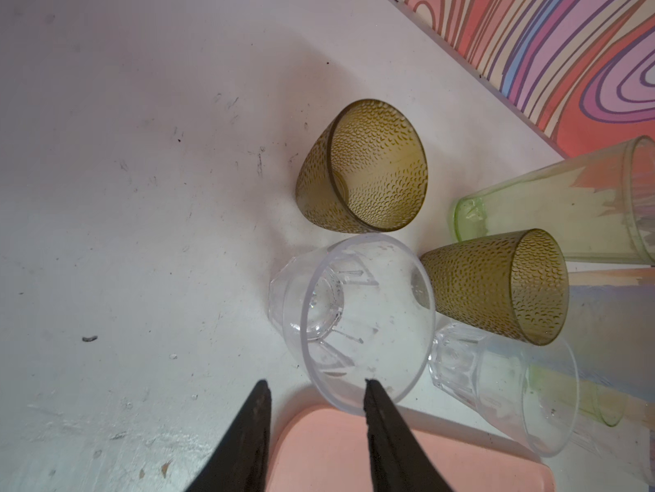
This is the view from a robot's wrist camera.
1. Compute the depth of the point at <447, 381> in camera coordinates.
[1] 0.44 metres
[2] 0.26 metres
2
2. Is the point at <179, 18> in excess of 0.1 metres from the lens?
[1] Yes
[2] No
1
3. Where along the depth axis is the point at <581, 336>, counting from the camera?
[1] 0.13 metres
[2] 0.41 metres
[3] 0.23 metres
3
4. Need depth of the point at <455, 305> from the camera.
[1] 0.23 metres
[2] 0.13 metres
1
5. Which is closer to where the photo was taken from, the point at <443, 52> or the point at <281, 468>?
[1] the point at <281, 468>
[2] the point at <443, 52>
1
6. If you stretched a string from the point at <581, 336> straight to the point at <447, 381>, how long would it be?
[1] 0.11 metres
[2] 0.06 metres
1
